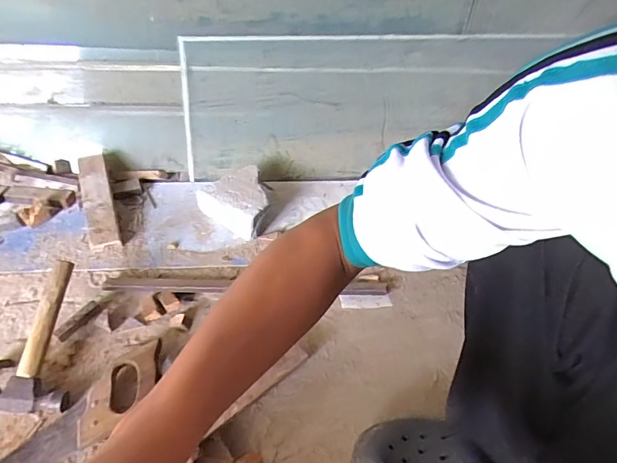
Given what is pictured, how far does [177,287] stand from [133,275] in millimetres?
95

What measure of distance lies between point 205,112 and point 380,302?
53.5 cm

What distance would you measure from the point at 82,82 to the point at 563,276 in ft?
3.013

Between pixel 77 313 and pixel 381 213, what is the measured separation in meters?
0.565

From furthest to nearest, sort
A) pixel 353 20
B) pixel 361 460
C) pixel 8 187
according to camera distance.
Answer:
1. pixel 353 20
2. pixel 8 187
3. pixel 361 460

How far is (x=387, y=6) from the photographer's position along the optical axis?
0.896 m

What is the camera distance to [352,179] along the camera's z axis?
3.096 feet

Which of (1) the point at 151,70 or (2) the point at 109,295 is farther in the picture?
(1) the point at 151,70

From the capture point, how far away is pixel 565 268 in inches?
9.39

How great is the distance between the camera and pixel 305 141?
0.935 meters

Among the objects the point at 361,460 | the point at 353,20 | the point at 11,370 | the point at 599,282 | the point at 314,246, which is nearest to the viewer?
the point at 599,282

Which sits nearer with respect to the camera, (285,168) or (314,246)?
(314,246)

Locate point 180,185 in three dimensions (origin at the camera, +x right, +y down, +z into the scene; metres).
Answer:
(-0.274, -0.099, 0.895)

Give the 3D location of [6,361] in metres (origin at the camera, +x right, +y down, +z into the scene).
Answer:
(-0.456, 0.196, 0.630)

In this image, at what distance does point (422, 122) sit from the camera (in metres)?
1.004

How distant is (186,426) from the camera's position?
0.240 meters

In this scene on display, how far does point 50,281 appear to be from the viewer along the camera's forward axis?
0.611 metres

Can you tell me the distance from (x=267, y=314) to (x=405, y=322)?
0.472 m

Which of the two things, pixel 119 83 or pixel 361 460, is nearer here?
pixel 361 460

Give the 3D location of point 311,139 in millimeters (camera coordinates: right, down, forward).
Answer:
(6, -207, 939)

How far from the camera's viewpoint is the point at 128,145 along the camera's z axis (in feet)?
2.885

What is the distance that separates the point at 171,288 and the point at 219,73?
0.458 m

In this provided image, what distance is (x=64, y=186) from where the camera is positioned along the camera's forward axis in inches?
32.64
